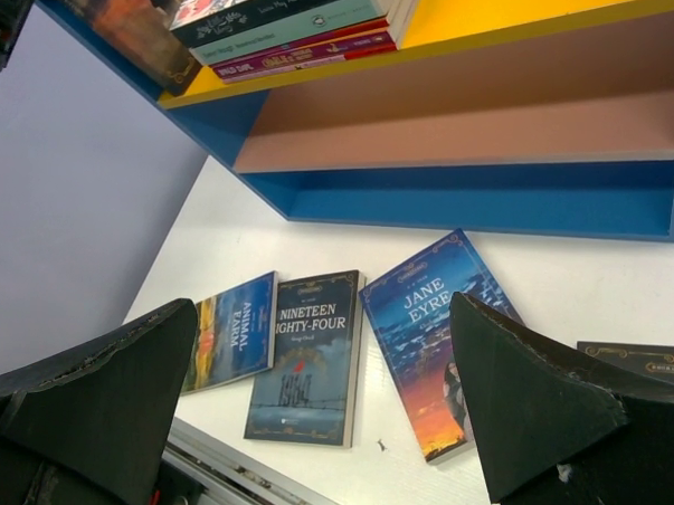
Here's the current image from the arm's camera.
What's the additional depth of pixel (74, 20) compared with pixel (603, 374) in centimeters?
Approximately 34.2 cm.
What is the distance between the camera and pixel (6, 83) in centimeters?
About 65.6 cm.
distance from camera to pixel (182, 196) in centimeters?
That's 91.9 cm.
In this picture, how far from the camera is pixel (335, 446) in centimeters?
Close to 49.1 cm.
